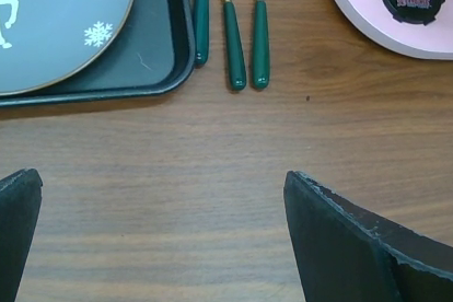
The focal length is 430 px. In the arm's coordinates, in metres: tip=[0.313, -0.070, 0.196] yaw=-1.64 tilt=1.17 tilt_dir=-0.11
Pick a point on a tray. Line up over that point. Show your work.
Tray: pixel (170, 9)
Going straight down, the gripper lands at: (148, 221)
Gap right in the image ≈ 0.014 m
Gap up in the image ≈ 0.177 m
Image right, in the arm's axes = (cos(yaw), sin(yaw)) = (cos(-1.64), sin(-1.64)) = (-0.069, -0.998)
Image up, in the arm's axes = (-sin(yaw), cos(yaw)) = (0.998, -0.069)
Move = gap right · image right + gap up · image up = 0.014 · (-0.069, -0.998) + 0.177 · (0.998, -0.069) = (0.176, -0.026) m
Target = tip + move = (0.313, -0.070) + (0.176, -0.026) = (0.489, -0.096) m
Length of the move = √(0.176² + (-0.026)²) = 0.178 m
Lined up before moving (within 0.02 m)? 0.178 ≥ 0.02, so no
